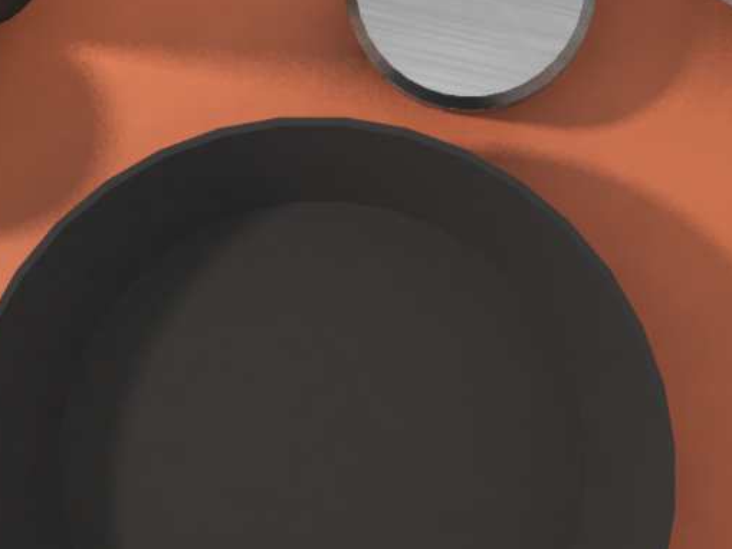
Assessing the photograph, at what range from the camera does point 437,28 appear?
0.640 meters

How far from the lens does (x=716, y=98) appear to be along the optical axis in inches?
26.40

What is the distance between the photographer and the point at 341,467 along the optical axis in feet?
2.214

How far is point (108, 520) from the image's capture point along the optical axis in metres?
0.679

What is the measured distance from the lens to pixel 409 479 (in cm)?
67.4

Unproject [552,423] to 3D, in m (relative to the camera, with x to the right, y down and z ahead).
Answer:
(0.066, 0.052, 0.671)

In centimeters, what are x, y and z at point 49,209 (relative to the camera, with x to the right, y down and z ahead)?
(-11.2, -2.3, 68.3)

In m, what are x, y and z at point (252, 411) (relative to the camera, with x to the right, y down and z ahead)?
(-0.040, 0.048, 0.676)

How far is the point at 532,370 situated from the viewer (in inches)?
26.42

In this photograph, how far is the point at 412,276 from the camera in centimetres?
67.3

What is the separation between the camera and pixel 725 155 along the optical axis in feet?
2.201

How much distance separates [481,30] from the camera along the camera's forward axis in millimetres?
640
